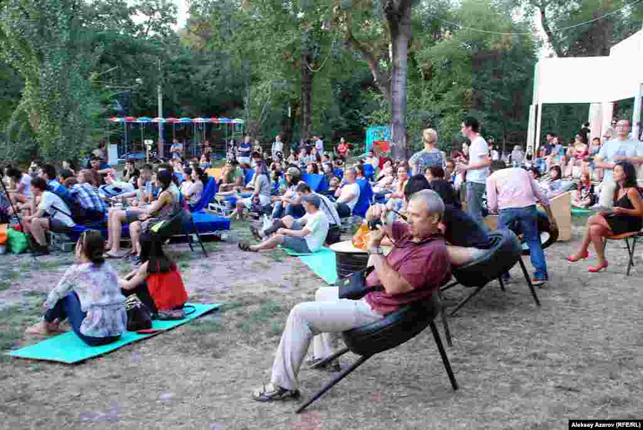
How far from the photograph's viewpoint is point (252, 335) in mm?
5246

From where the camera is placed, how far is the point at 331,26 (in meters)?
20.9

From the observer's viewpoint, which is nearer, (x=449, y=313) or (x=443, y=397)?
(x=443, y=397)

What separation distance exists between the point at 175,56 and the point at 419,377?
37.0 metres

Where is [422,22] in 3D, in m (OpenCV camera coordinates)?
(5.68, -10.86, 34.72)

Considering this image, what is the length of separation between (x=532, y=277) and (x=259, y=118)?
2832 centimetres

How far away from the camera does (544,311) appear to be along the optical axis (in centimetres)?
580

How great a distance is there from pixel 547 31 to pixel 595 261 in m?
30.3

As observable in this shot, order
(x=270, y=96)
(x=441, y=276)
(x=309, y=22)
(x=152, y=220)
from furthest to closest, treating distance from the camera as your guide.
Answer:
1. (x=270, y=96)
2. (x=309, y=22)
3. (x=152, y=220)
4. (x=441, y=276)

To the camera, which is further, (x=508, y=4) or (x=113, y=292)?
(x=508, y=4)

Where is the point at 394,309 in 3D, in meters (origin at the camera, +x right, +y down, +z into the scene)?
(0.43, 0.55, 3.63)

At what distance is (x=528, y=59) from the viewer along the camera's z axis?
115ft

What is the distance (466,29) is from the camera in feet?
108

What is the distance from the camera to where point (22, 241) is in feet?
29.7

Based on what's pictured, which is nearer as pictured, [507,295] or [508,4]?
[507,295]

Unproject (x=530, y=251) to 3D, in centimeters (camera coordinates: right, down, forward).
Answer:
(225, 39, 665)

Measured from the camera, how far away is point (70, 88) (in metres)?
16.1

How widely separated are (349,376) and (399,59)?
1426 cm

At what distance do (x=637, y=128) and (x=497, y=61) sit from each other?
800 inches

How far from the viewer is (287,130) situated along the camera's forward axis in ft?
125

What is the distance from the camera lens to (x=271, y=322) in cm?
560

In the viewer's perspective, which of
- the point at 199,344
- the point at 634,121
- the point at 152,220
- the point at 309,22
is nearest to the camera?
the point at 199,344

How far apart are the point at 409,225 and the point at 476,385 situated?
49.0 inches
